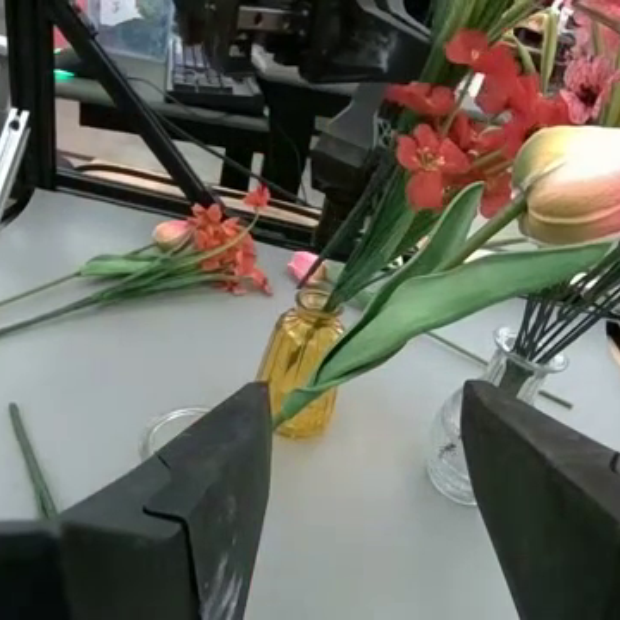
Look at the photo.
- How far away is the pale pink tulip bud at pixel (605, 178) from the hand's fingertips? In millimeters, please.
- ~85 mm
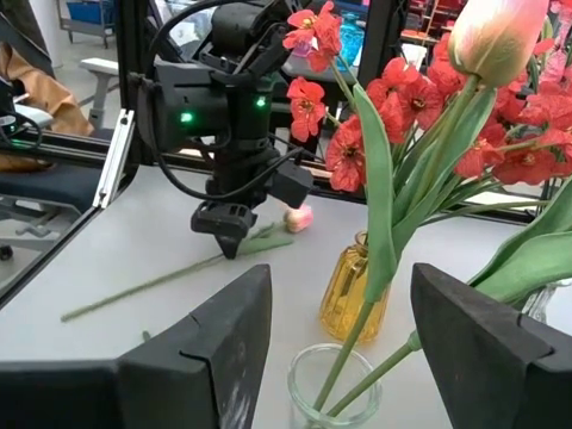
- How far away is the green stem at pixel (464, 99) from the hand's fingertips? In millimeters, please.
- ~105 mm
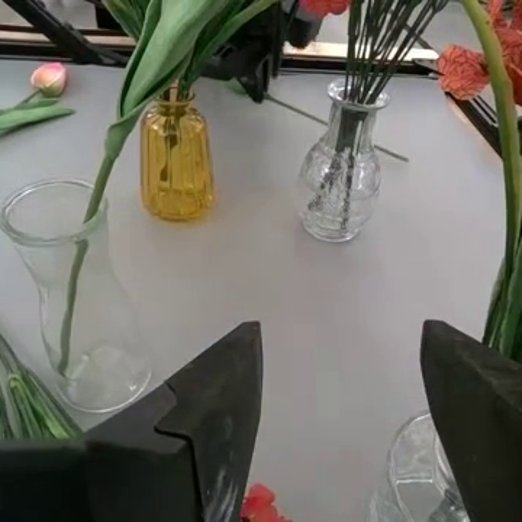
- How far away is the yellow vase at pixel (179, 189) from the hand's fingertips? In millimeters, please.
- ~329 mm
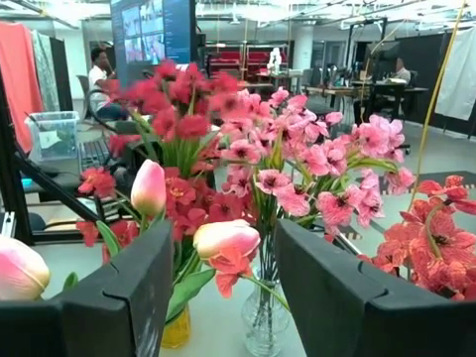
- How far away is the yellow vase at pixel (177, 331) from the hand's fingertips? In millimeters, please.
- ~430 mm
